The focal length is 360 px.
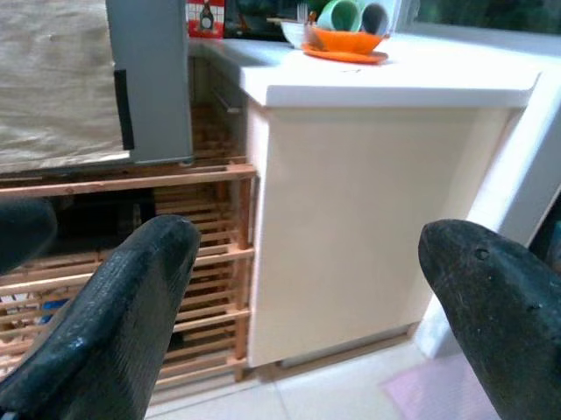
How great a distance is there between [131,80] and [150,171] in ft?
0.466

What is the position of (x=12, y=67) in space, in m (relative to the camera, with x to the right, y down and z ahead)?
(-0.313, -0.161, 0.412)

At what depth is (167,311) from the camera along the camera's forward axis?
80 mm

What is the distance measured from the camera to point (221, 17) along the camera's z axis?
3.305 ft

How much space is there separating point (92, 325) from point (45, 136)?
19.59 inches

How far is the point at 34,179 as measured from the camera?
1.616 ft

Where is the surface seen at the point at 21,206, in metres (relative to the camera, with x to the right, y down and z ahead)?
(-0.097, 0.000, 0.131)

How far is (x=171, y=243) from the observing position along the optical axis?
8.5cm

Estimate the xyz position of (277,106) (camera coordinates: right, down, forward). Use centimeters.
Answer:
(-0.6, -14.7, 52.4)

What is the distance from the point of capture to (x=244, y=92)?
0.595 m

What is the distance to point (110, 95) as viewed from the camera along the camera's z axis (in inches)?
18.42

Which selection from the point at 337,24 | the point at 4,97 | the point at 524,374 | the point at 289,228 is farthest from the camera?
the point at 337,24

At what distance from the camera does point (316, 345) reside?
856mm

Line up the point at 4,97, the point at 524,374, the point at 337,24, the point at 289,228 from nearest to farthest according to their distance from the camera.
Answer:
the point at 524,374, the point at 4,97, the point at 289,228, the point at 337,24

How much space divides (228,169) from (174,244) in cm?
53.9

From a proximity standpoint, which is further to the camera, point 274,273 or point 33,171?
point 274,273

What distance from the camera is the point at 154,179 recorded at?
1.770 ft

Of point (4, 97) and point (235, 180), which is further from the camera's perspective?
point (235, 180)

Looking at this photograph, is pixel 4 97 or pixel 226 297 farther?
pixel 226 297

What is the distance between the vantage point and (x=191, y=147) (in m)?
0.592

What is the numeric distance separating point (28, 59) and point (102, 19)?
0.096 metres

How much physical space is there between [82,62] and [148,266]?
46.0 centimetres

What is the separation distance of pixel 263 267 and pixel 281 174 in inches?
8.14
